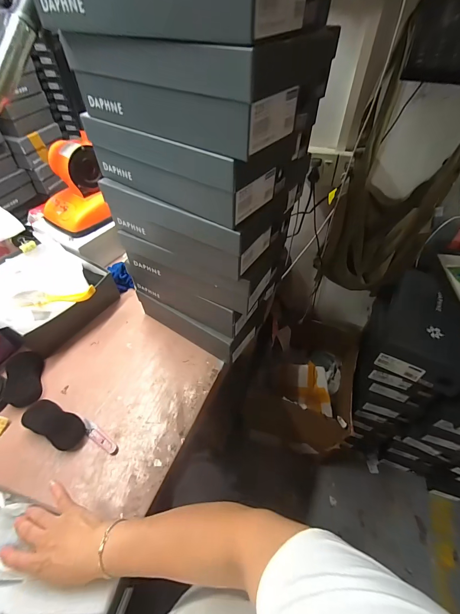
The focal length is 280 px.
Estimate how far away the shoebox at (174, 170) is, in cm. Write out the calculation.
Edge pixels: (81, 122), (293, 145)
Physical size ≈ 34.3 cm
Size in pixels = √((293 - 81)² + (145 - 122)²) = 213 px
Distance = focal length × physical size / size in pixels = 280 × 34.3 / 213 = 45.1 cm
